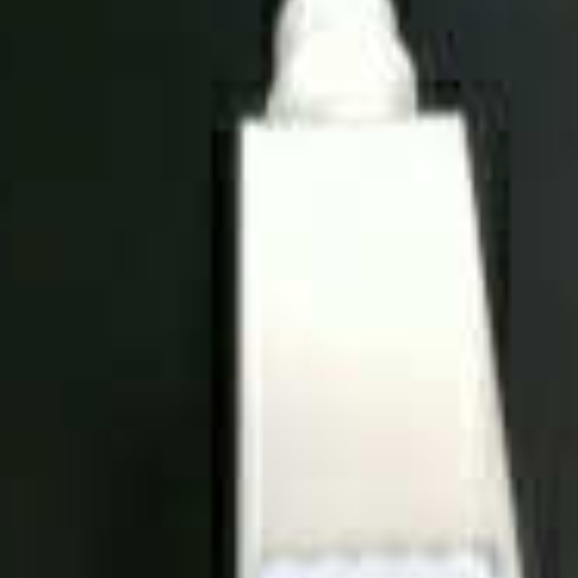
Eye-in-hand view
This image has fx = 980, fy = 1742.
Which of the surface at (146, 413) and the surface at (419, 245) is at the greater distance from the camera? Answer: The surface at (146, 413).
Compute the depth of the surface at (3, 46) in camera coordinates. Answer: 18.4cm.
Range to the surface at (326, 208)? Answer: 12.8cm.
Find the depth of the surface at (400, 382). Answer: 11.8cm.
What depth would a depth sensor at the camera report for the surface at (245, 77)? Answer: 18.1cm.
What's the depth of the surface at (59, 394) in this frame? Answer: 15.4cm.
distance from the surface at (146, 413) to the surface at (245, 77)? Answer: 4.5cm.
